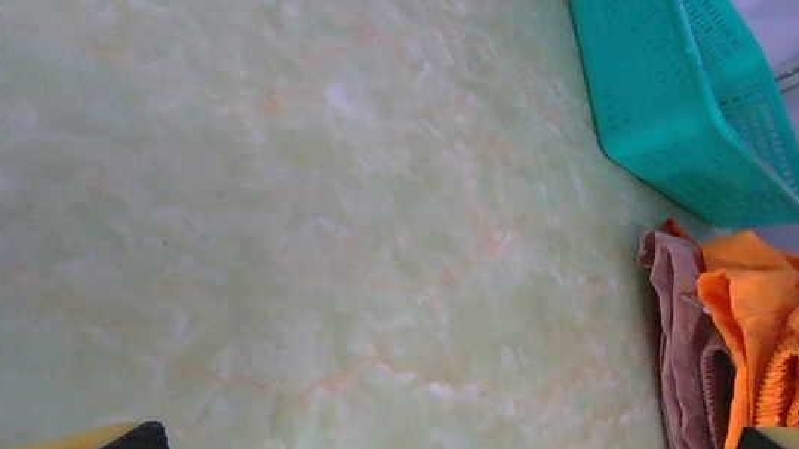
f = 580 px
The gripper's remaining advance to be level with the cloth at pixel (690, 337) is two hundred seventy-one millimetres.
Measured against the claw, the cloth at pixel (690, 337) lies right.
